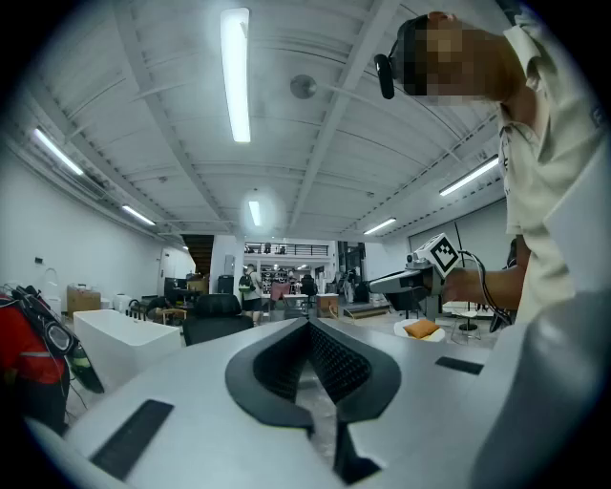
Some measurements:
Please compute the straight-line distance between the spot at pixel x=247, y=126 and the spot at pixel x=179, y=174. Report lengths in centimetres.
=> about 184.4 centimetres
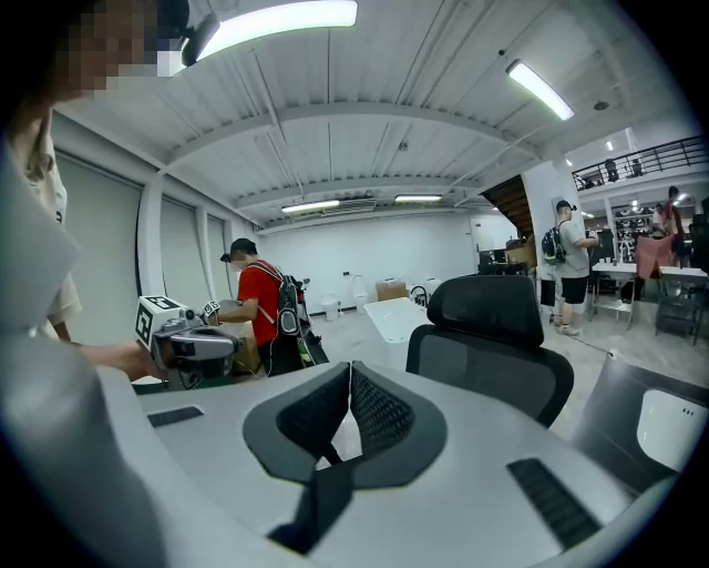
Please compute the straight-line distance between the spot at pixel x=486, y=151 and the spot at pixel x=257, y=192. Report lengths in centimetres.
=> about 431.6 centimetres
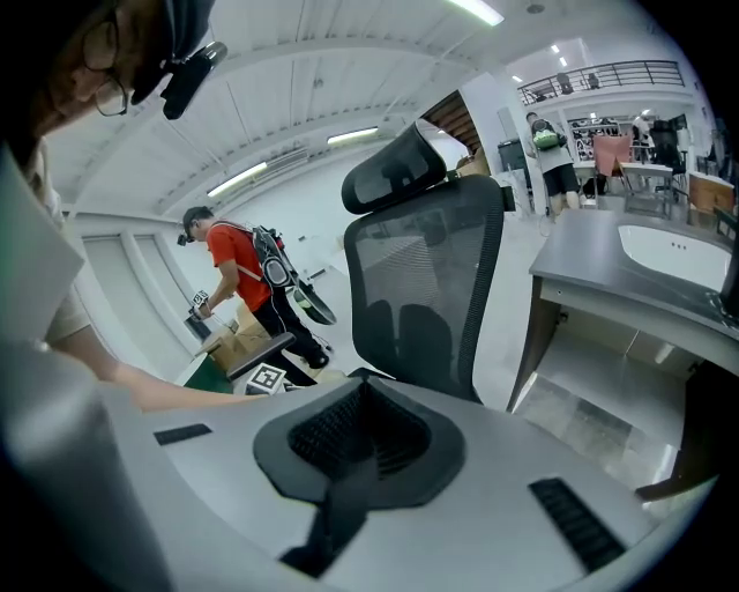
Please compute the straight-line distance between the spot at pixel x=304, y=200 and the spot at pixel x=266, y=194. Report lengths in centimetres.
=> about 94.0 centimetres
